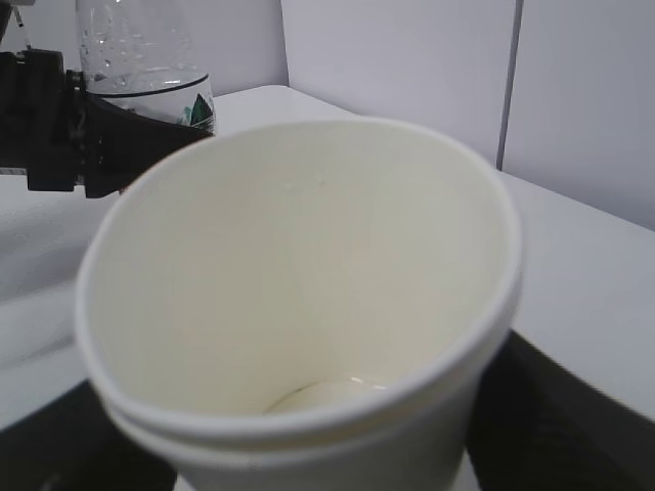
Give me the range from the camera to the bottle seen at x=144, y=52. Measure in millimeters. 289mm
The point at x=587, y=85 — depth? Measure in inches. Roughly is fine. 15in
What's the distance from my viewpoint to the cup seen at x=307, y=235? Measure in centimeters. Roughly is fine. 13cm
